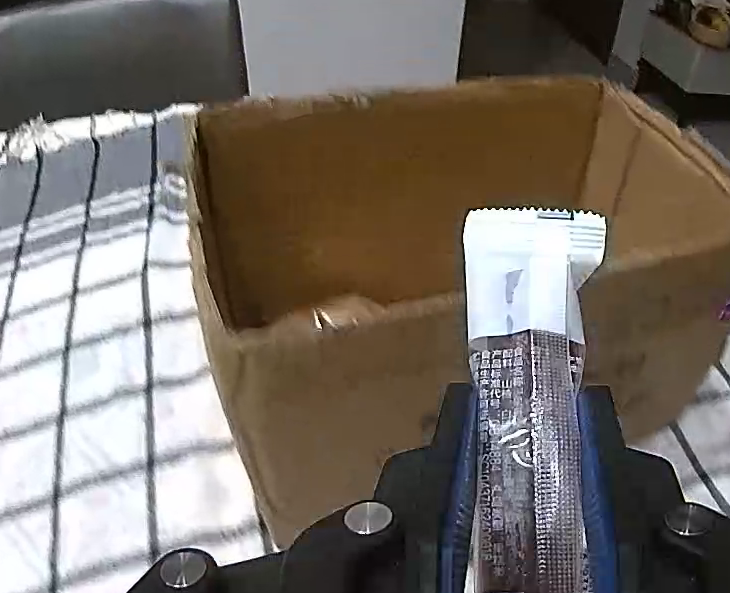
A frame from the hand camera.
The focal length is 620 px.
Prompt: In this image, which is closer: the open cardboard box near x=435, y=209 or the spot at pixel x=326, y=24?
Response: the open cardboard box near x=435, y=209

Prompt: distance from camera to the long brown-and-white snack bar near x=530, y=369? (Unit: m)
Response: approximately 0.116 metres

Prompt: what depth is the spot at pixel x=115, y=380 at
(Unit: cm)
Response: approximately 35.5 centimetres

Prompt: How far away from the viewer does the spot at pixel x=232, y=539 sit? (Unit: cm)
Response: approximately 28.4 centimetres

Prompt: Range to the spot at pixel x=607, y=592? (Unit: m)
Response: approximately 0.070 metres

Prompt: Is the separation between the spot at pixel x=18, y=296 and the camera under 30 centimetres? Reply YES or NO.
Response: NO

